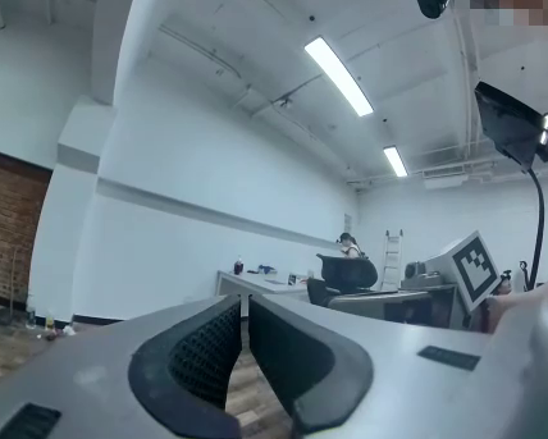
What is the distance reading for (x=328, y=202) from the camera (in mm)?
4175

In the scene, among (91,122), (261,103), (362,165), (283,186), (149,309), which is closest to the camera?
(91,122)

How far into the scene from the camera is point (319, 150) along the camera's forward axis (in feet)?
11.937

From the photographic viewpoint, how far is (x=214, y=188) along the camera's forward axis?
7.364 feet

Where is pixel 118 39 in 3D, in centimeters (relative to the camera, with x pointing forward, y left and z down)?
(63.1, 88.6, -108.0)

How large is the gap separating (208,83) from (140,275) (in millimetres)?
2551

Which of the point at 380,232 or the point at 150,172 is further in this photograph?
the point at 380,232

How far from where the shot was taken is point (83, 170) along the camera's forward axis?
118.0cm

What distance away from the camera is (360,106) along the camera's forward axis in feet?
6.608

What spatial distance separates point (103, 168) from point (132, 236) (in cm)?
74.5

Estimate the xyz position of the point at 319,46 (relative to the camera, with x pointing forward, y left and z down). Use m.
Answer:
(1.333, -0.460, -1.492)

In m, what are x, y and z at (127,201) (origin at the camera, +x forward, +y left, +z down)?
(1.617, 1.478, -0.161)

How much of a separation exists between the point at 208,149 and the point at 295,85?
1.488 metres

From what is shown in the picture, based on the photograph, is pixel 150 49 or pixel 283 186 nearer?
pixel 150 49

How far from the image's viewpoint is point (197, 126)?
2.063m

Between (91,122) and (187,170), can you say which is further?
(187,170)

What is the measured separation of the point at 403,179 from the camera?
4641 mm

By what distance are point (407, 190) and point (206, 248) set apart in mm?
4920

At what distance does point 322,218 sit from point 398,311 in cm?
390.2

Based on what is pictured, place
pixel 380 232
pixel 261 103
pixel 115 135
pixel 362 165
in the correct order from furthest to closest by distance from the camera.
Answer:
pixel 380 232, pixel 362 165, pixel 261 103, pixel 115 135

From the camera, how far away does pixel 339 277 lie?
0.960 meters

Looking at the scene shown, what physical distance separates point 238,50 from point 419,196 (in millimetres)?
4937

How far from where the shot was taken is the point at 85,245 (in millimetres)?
1308
